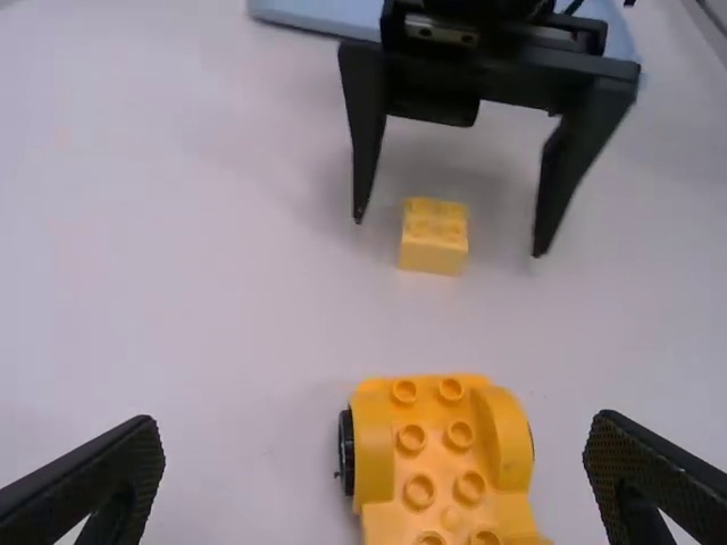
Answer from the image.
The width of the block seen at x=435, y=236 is 1.3 inches.
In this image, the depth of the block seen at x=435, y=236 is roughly 8.4 inches.
